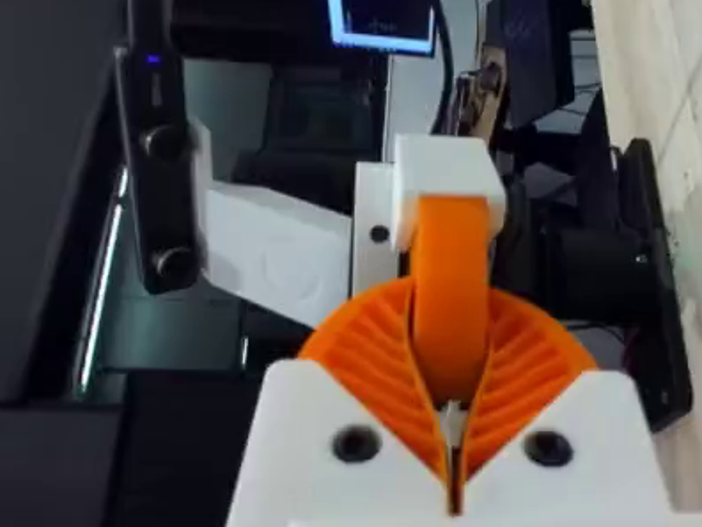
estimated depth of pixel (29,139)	260.1cm.
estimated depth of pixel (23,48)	275.5cm.
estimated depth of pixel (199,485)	178.4cm.
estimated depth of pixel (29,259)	242.0cm.
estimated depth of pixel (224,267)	34.3cm.
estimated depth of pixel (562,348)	13.8cm.
